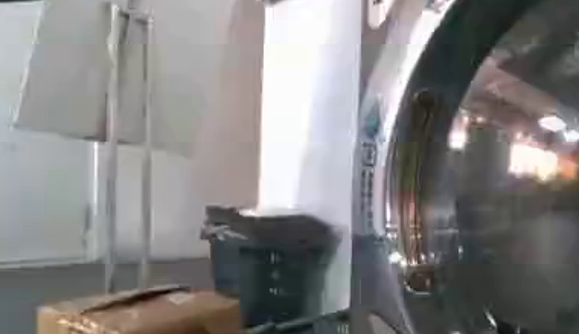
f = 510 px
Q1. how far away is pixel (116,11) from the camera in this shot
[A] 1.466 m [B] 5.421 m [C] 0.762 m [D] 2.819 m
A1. A

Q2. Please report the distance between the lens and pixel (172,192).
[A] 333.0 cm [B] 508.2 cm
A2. A

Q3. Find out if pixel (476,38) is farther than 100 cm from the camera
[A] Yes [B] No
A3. B

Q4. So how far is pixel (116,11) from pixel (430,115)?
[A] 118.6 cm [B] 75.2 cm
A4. A

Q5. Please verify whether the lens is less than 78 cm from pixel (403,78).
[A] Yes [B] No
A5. A

